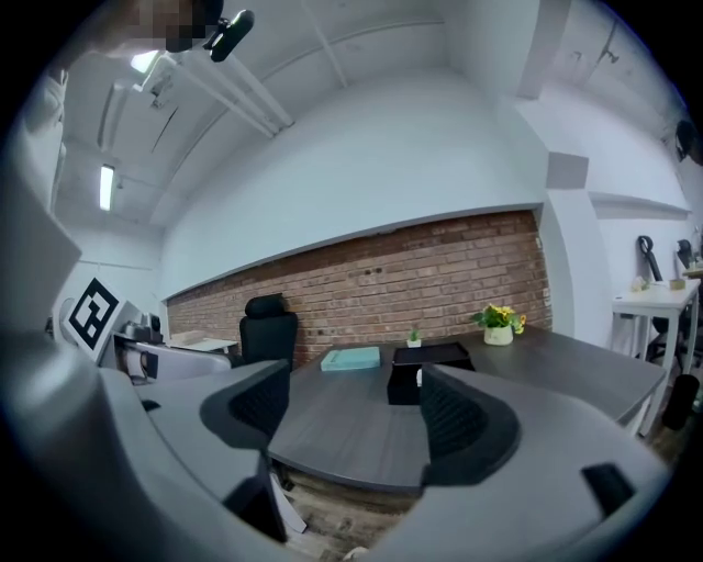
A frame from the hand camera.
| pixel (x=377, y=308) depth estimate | 97.8 cm. |
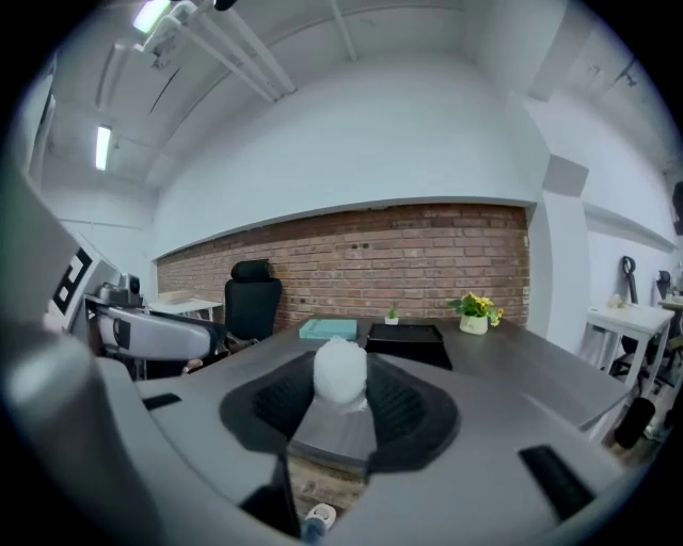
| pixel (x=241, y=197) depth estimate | 112.2 cm. |
